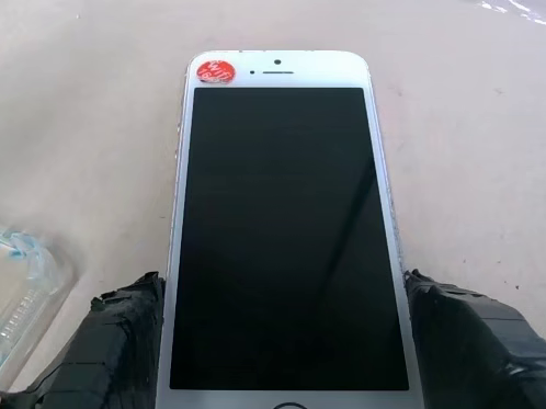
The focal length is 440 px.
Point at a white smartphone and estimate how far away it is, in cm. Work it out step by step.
Location: (284, 242)
Edges: (168, 263), (400, 263)
Span in the image = 400 − 168 = 232 px
Physical span ≈ 5.4 cm
Distance from the camera = focal length × physical span / span in the image = 440 × 5.4 / 232 = 10.2 cm
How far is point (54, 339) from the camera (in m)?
0.096
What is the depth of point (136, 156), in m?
0.118
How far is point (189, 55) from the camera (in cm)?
13.6
